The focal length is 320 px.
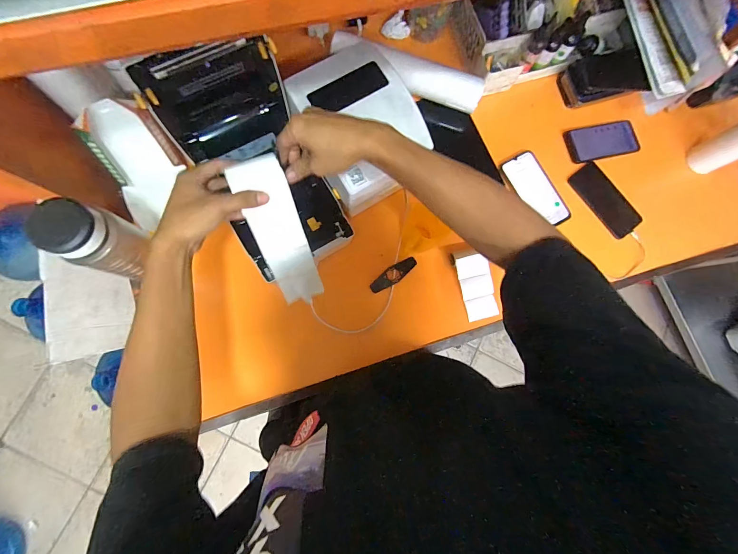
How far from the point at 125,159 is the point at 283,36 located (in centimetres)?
39.5

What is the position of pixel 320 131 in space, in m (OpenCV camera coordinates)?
(-0.054, -0.163, 0.357)

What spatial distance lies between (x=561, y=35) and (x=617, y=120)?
0.798ft

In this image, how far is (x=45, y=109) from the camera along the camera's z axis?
0.440m

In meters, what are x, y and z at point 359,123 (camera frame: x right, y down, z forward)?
(-0.011, -0.174, 0.362)

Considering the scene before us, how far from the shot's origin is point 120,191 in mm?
552

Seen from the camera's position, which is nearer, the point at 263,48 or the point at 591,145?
the point at 263,48

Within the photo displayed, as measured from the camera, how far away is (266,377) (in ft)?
1.989

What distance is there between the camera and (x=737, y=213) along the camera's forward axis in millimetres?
745

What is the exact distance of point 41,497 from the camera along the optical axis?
118.1cm

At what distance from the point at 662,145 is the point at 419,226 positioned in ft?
2.229

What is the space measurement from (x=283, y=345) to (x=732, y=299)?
2.042 meters

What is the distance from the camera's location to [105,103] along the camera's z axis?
481 millimetres

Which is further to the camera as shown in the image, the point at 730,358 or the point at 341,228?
the point at 730,358

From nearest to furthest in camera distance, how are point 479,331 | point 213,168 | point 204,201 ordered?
point 204,201, point 213,168, point 479,331

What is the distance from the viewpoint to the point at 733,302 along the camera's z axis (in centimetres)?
149.4

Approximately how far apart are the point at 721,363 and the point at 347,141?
1.938m

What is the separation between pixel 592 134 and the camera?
2.388 feet

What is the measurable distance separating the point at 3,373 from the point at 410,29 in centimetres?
187.7

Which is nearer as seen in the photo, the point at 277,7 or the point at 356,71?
the point at 277,7

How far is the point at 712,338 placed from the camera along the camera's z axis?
4.541 feet

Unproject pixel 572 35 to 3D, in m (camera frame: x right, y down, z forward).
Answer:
(0.401, -0.475, 0.631)

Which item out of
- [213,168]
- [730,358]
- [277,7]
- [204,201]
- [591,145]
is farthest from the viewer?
[730,358]
